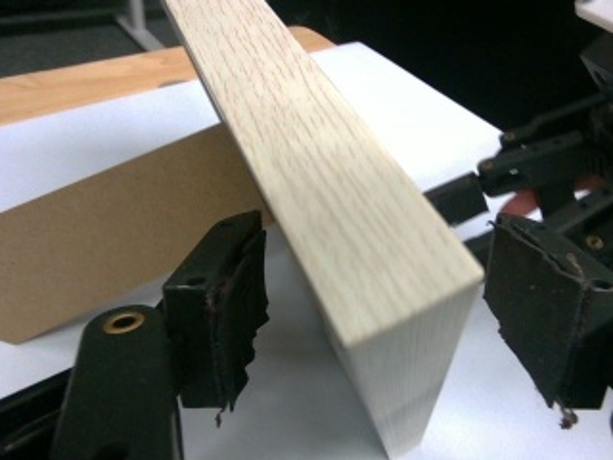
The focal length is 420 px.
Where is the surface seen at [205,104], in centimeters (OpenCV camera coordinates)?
(-9.2, -11.6, 39.2)

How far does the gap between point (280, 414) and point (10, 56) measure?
172.8 cm

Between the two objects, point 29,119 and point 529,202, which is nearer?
point 529,202

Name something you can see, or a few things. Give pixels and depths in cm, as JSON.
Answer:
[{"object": "brown stand", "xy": [77, 238], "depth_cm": 19.4}]

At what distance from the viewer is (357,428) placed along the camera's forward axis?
0.712 feet

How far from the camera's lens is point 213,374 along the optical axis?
2.90 inches

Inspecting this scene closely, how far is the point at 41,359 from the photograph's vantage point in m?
0.218

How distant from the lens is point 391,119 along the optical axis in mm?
432

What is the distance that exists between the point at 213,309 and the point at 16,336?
0.198 m

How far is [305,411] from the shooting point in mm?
220

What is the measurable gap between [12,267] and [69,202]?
0.140ft

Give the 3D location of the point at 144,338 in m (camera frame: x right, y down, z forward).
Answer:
(-0.024, 0.016, 0.065)

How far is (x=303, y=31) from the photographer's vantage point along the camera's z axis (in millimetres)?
582

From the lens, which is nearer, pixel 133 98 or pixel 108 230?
pixel 108 230

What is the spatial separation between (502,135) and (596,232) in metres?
0.077

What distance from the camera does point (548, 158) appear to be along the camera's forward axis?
18.6cm

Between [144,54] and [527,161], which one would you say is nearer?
[527,161]

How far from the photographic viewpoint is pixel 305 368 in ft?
0.771
